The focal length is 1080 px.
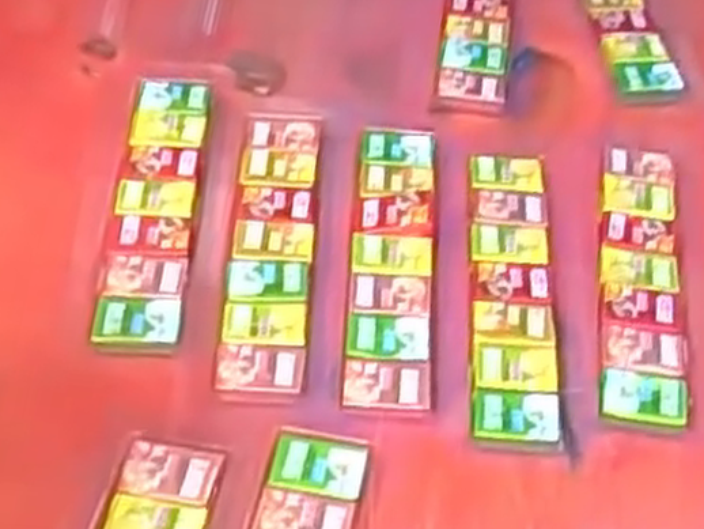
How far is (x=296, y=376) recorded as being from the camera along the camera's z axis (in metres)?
0.321

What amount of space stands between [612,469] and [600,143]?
0.145 m

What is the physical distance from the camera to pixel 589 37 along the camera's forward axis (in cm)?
44.7

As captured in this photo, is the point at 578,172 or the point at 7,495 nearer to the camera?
the point at 7,495

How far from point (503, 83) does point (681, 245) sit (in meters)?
0.101

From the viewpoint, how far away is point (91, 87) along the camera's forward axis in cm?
42.2

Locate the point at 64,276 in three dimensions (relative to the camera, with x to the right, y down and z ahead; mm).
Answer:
(-90, 4, 344)

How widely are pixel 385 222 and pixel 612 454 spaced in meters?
0.108

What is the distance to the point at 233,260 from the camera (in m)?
0.349

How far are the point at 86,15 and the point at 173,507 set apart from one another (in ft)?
0.775

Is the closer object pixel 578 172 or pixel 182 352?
pixel 182 352

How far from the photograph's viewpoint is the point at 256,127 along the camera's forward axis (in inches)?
15.42

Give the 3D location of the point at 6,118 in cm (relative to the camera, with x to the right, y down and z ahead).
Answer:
(-12.6, -5.3, 40.5)

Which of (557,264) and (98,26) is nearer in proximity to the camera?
(557,264)

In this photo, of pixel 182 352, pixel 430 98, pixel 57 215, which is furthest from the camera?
pixel 430 98

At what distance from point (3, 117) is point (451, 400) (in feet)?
0.667

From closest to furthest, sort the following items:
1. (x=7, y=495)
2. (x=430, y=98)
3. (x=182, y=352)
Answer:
(x=7, y=495)
(x=182, y=352)
(x=430, y=98)

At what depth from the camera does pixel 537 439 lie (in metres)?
0.309

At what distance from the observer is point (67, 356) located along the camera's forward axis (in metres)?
0.323

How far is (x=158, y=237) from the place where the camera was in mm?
355

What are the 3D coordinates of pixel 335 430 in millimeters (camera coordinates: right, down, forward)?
(-5, 48, 310)

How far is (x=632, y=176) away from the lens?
1.268 ft

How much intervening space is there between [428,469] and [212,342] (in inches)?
3.04
